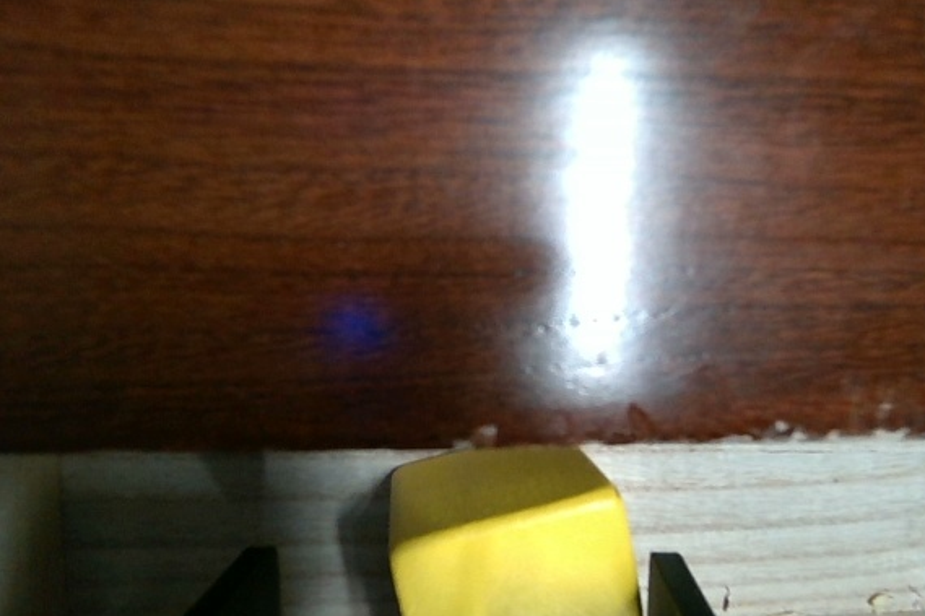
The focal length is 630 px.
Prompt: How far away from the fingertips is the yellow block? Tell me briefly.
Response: Roughly 0.047m.

